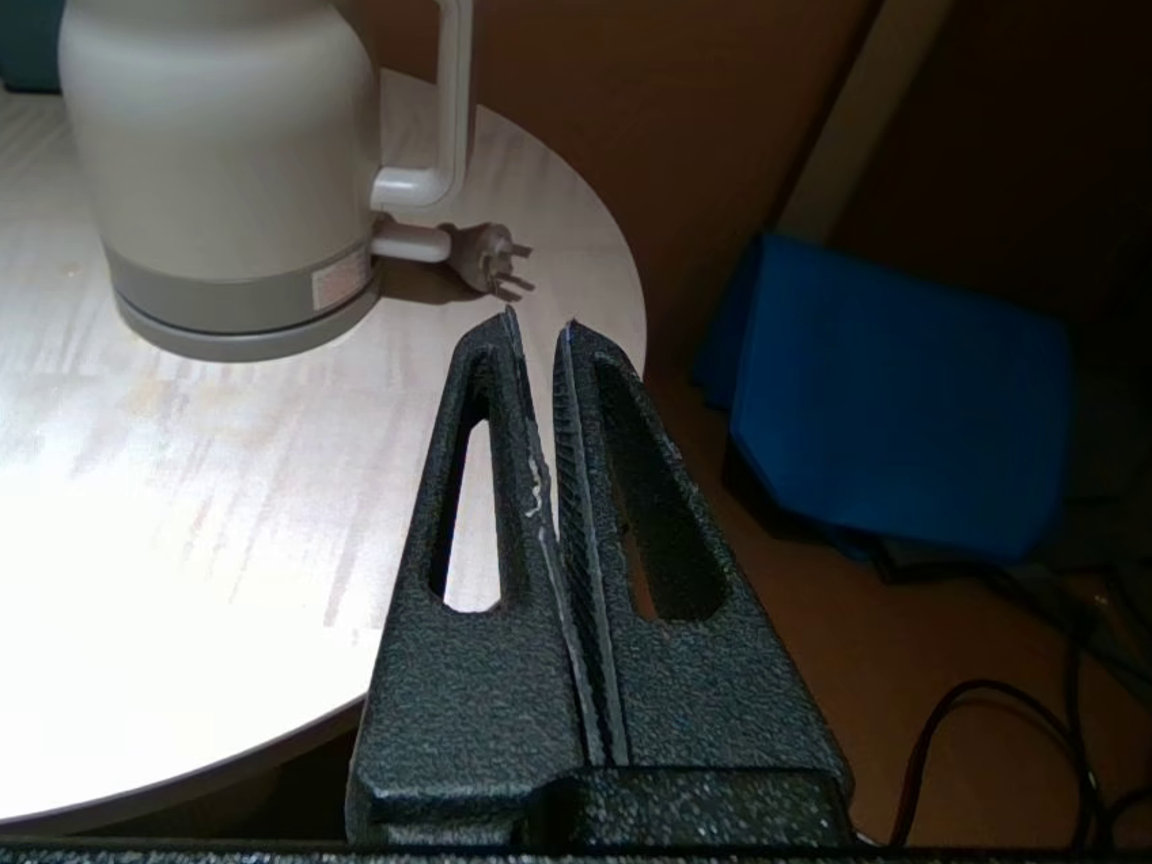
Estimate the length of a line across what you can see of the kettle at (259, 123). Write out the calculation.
Real span ≈ 17.0 cm
Edges: (71, 123), (470, 123)
Apparent span = 470 - 71 = 399 px
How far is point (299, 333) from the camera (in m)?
0.423
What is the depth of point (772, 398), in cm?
69.4
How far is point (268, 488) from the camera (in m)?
0.371
